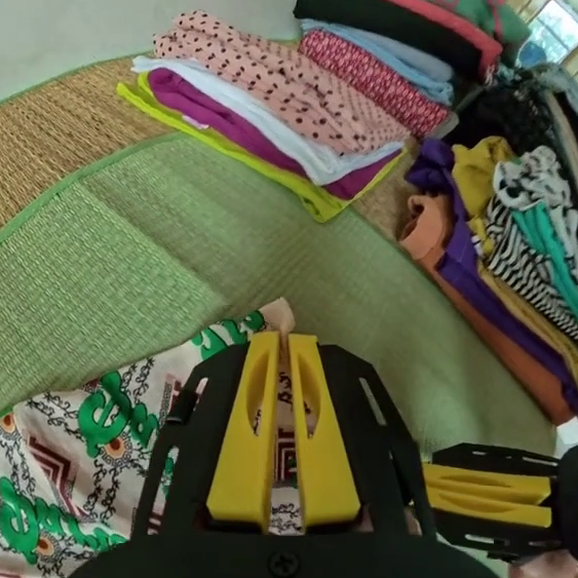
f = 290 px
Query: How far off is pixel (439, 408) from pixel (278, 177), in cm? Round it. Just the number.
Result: 36
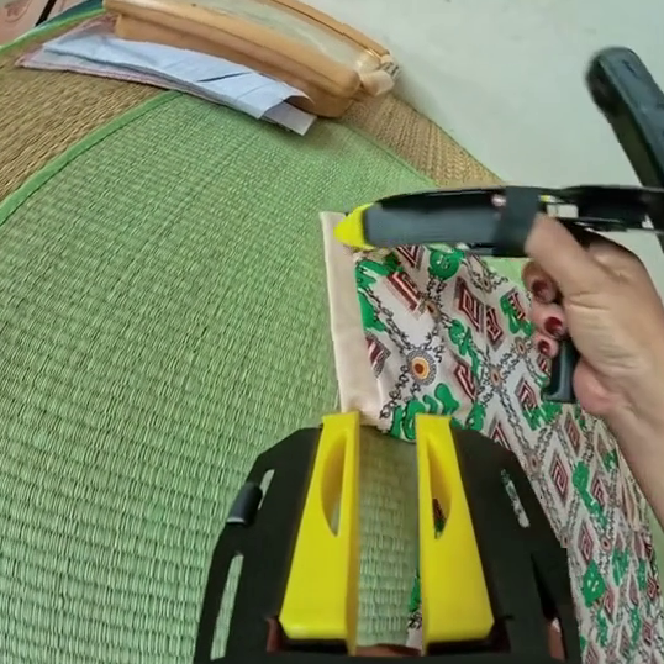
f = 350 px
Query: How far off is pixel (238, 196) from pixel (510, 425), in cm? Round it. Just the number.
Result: 36
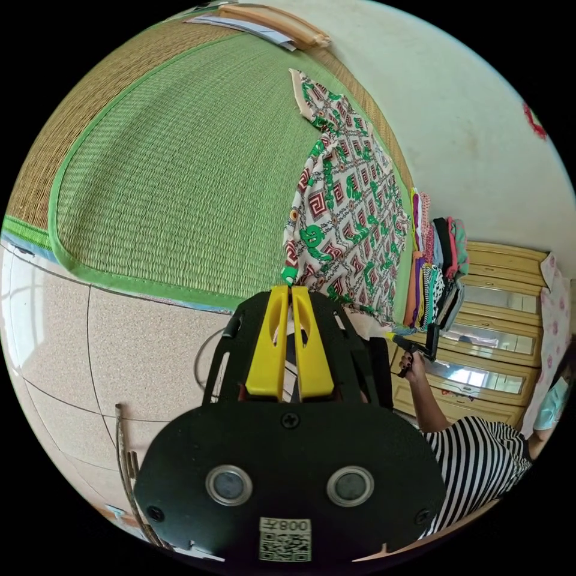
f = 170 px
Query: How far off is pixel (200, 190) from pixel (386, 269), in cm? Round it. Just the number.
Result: 64
